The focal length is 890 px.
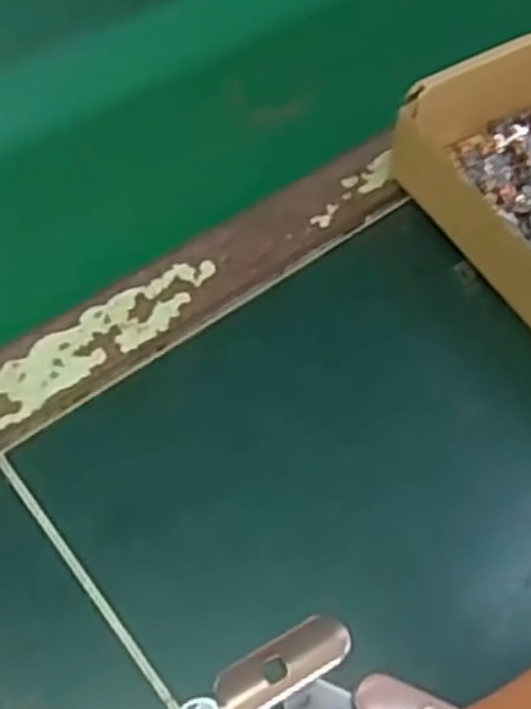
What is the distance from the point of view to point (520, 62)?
0.431m

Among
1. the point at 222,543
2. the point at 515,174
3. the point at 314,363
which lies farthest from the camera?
the point at 515,174

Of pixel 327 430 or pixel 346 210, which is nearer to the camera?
pixel 327 430

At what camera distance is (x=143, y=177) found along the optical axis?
0.471m

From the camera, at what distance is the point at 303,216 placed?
1.411 feet

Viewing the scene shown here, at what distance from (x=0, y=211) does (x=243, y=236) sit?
127mm

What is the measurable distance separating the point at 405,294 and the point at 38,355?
0.165 m

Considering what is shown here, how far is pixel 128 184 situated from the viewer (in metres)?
0.470

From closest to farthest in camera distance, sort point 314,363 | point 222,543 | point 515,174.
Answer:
point 222,543
point 314,363
point 515,174

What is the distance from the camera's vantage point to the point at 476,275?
414mm

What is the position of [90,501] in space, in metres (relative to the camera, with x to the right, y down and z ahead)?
(-0.066, 0.055, 0.352)

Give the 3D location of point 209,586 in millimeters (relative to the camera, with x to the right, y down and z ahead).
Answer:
(-20, 85, 341)

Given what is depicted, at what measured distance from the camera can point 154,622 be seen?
33.2 centimetres

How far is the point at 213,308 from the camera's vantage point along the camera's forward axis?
1.313 feet

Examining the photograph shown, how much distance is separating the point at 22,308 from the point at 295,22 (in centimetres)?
22.9

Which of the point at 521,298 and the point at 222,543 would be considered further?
the point at 521,298

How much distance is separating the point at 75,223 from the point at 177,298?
96 millimetres

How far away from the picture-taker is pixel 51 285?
46.1 centimetres

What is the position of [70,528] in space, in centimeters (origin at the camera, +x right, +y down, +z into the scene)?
(-7.2, 6.4, 34.6)

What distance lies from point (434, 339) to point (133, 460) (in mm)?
143

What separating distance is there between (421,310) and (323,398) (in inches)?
2.56

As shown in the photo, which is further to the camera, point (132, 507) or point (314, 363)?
point (314, 363)

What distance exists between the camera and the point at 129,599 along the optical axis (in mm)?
336
